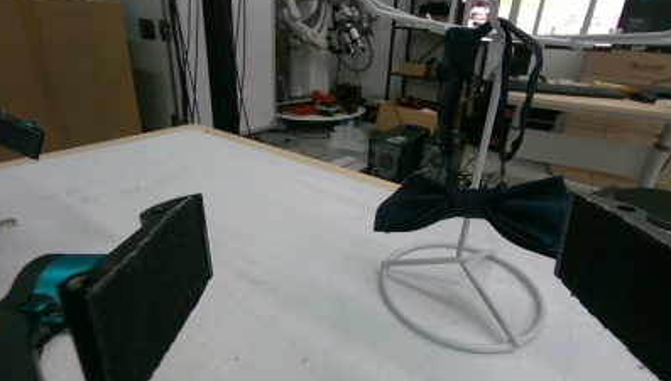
- For this photo, is pixel 217,39 or pixel 124,288 closer to the camera? Format: JSON
- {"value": "pixel 124,288"}
- For this photo, is pixel 262,363 or pixel 345,298 closer to the camera? Format: JSON
- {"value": "pixel 262,363"}
- For this photo, is pixel 370,183 or pixel 455,287 closer to the camera? Format: JSON
- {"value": "pixel 455,287"}
- Where along the depth axis is pixel 428,163, counting from the camera in centimeters? Format: JSON
- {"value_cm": 181.5}
